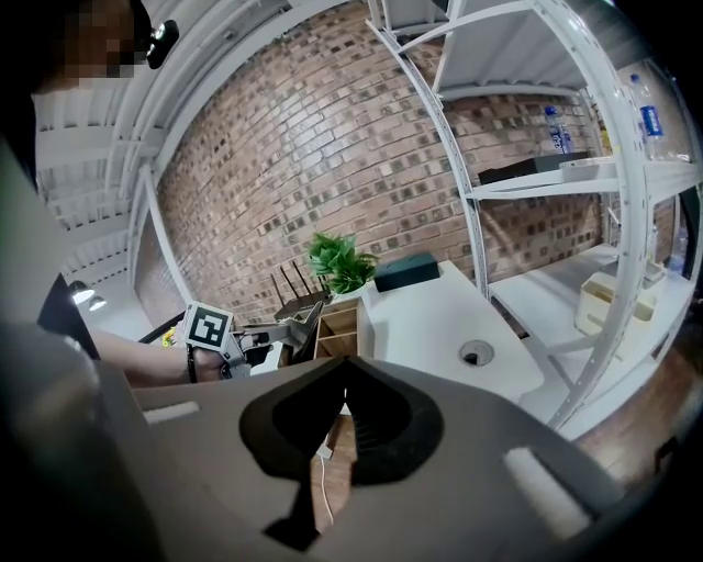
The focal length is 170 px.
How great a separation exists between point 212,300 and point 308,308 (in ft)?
4.059

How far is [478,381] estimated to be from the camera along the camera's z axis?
0.644ft

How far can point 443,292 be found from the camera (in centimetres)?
46.3

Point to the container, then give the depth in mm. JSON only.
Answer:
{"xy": [342, 317], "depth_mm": 368}

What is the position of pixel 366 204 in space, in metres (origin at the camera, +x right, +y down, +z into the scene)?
(0.066, -0.306, 0.670)

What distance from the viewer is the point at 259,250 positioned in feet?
2.949

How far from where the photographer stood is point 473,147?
18.28 inches

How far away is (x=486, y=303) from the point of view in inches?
13.27

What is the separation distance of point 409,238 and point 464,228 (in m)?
0.236

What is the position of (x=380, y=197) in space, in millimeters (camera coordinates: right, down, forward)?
(123, -331, 644)

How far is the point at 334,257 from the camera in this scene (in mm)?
458

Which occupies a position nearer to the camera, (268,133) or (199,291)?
(268,133)

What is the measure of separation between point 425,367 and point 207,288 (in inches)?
66.68

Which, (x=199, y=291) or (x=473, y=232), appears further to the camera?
(x=199, y=291)

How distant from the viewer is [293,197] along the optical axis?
2.410 feet

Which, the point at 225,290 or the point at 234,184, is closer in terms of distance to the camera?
the point at 234,184

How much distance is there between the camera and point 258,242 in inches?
34.66

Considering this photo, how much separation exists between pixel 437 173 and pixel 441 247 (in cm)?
30.0
